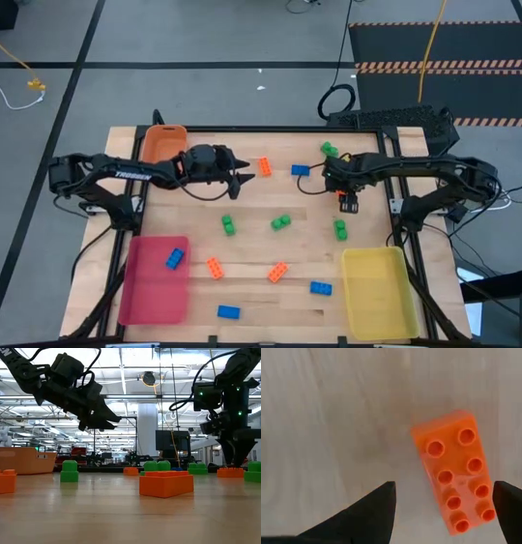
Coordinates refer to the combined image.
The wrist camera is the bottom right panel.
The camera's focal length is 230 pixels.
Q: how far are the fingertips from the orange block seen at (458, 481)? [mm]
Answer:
about 9 millimeters
